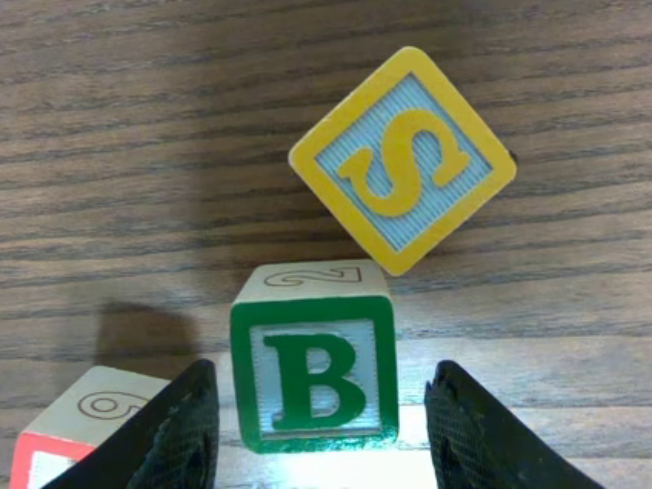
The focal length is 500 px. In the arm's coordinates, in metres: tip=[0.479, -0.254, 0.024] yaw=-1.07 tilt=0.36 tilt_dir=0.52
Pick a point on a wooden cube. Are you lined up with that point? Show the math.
Wooden cube: at (312, 311)
Spot straight below the gripper: (314, 389)
Gap right in the picture ≈ 0.000 m
Gap up in the picture ≈ 0.017 m
Picture right, in the arm's axes = (cos(yaw), sin(yaw)) = (cos(-1.07), sin(-1.07)) = (0.480, -0.877)
Picture up, in the arm's axes = (-sin(yaw), cos(yaw)) = (0.877, 0.480)
Move = gap right × picture right + gap up × picture up = 0.000 × (0.480, -0.877) + 0.017 × (0.877, 0.480) = (0.015, 0.008) m
Target = tip + move = (0.479, -0.254) + (0.015, 0.008) = (0.494, -0.246) m
Length of the move = √(0.015² + 0.008²) = 0.017 m
Lined up (within 0.02 m)? 0.017 < 0.02, so yes
